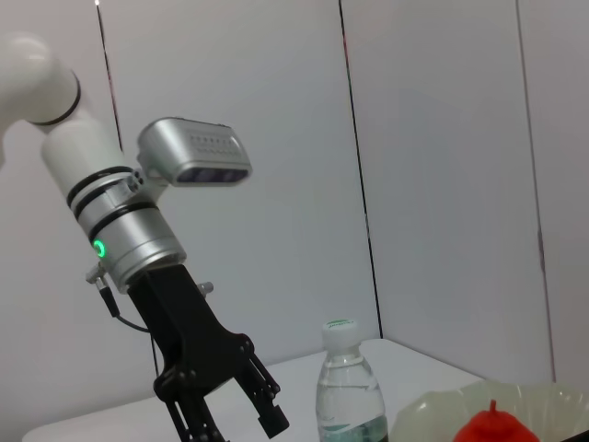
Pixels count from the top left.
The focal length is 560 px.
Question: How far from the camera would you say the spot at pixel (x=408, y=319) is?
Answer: 94.0 centimetres

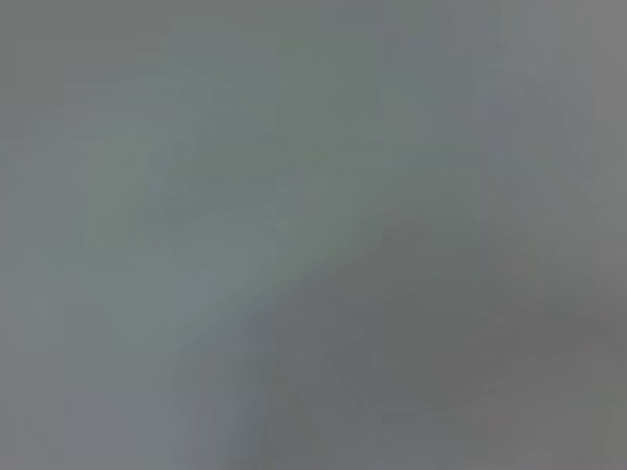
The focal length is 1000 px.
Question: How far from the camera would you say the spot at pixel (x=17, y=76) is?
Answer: 19.9 centimetres

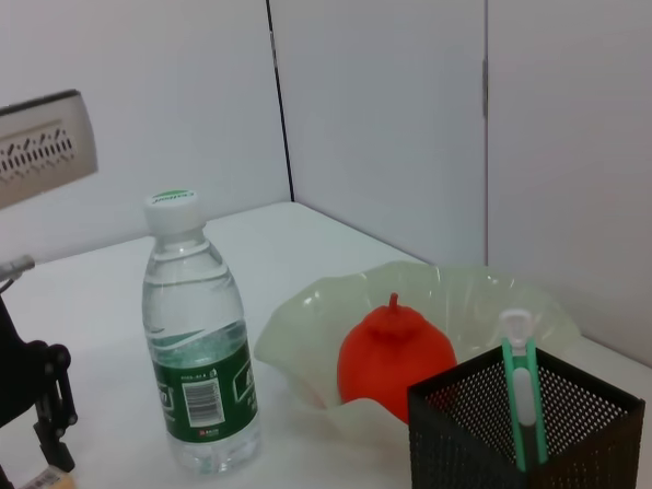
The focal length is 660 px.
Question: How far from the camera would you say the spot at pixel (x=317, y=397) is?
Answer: 43.2 centimetres

